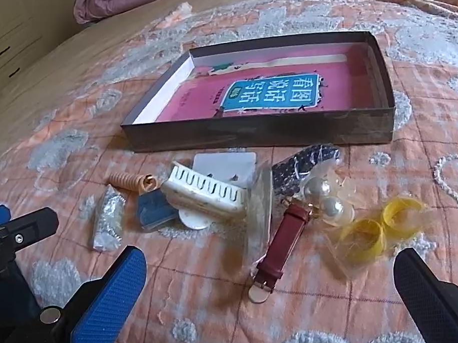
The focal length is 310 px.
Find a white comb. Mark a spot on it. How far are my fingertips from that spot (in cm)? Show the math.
Where the fingertips would meet: at (272, 250), depth: about 12.9 cm
White comb: at (187, 188), depth: about 24.1 cm
Ahead = object depth - fingertip depth = 24.1 - 12.9 = 11.2 cm
Right of the fingertips: about -6.7 cm
Down from the fingertips: about -1.9 cm
Distance = sqrt(ahead^2 + right^2 + down^2) = sqrt(11.2^2 + (-6.7)^2 + (-1.9)^2) = 13.2 cm
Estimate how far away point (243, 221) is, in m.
0.26
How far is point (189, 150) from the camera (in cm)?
33.6
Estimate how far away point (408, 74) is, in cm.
37.0
